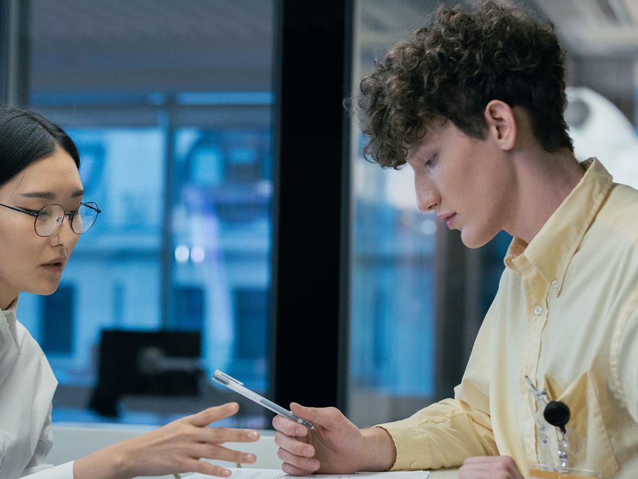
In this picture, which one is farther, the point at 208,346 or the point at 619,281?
the point at 208,346

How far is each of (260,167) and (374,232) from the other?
6.67 meters

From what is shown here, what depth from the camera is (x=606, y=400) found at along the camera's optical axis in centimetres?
162

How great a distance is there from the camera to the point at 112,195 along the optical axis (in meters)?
11.9

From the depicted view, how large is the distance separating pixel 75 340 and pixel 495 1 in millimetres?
10923

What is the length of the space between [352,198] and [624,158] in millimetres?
1294

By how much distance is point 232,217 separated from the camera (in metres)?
12.1

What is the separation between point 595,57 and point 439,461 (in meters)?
3.83

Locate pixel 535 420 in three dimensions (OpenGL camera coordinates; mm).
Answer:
(340, -285, -1722)

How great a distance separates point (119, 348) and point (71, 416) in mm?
3926

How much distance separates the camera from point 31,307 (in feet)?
38.6

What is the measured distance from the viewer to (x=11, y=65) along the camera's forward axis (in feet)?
19.9

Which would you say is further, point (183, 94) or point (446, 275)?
point (183, 94)

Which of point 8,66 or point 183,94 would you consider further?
point 183,94

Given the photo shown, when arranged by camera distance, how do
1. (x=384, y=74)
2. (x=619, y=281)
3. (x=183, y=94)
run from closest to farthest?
(x=619, y=281)
(x=384, y=74)
(x=183, y=94)

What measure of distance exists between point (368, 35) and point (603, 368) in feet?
13.2

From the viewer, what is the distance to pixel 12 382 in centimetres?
220

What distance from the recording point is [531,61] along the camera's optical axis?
5.99 feet

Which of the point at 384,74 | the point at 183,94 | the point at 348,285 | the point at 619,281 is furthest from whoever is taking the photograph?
the point at 183,94

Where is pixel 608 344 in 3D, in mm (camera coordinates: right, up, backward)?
(421, -152, -1605)

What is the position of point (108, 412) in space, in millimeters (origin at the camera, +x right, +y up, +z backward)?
(-1486, -1218, -7608)

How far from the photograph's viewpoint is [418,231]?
558cm

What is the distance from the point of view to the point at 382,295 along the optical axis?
5.52 m
